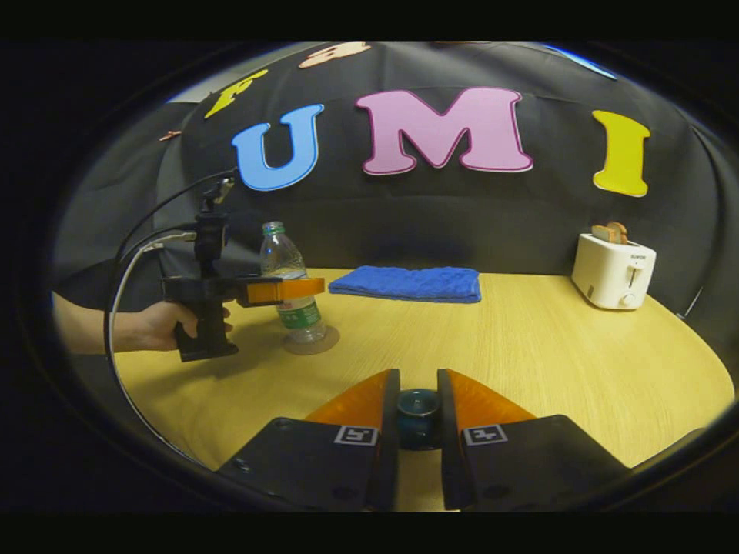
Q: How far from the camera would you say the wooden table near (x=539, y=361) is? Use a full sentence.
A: Relative to the camera, the wooden table near (x=539, y=361) sits at a depth of 0.264 meters.
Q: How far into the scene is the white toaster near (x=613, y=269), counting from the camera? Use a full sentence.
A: Looking through the camera, the white toaster near (x=613, y=269) is about 0.290 meters away.
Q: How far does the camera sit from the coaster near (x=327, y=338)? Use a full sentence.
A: By my estimate, the coaster near (x=327, y=338) is 0.409 meters from the camera.
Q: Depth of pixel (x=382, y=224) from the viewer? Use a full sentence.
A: The range from the camera to pixel (x=382, y=224) is 0.622 meters.
